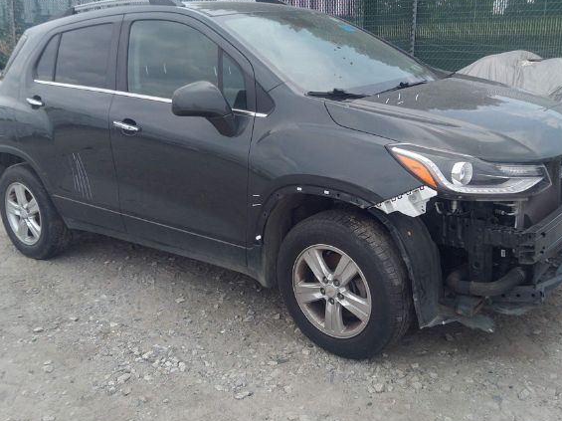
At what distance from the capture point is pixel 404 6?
10.4 metres

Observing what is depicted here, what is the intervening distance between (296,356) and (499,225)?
1325 mm

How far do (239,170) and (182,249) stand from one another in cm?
81

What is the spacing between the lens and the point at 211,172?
12.1 ft

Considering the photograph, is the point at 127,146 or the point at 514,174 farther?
the point at 127,146

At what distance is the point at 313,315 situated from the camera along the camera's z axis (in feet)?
11.6

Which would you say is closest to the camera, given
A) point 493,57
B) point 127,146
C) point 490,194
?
point 490,194

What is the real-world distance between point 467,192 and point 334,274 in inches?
32.7

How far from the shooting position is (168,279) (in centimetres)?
467

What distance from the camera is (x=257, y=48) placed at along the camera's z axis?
3689mm

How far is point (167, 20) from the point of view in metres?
4.03

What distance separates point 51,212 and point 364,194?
2804 mm

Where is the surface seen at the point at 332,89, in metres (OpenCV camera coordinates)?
(0.29, -0.69, 3.62)

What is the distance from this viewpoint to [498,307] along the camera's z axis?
3203 millimetres

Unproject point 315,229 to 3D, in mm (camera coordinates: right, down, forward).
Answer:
(180, 97, 3321)

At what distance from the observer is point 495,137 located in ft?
10.0

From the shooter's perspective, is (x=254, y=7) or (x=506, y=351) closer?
(x=506, y=351)

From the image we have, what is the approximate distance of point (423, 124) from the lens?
123 inches

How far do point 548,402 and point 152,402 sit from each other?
1.92 meters

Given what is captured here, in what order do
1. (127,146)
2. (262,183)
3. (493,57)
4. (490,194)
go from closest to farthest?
(490,194), (262,183), (127,146), (493,57)

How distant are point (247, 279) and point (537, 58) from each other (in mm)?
5909

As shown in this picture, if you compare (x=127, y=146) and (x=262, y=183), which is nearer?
(x=262, y=183)

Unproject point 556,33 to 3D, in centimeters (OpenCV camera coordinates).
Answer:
(399, -256, 915)
